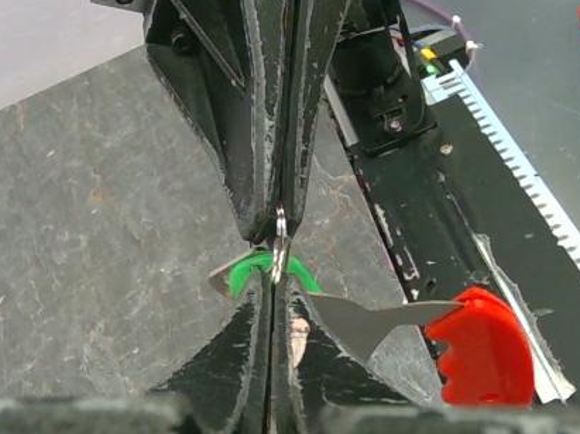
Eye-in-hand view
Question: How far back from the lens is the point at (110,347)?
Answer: 20.5 inches

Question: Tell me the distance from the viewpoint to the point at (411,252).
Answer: 18.9 inches

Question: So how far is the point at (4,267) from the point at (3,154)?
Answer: 7.9 inches

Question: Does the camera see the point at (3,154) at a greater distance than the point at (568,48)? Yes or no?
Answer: Yes

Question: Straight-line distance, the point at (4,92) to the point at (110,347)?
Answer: 20.5 inches

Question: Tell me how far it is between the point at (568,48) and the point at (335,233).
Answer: 10.8 inches

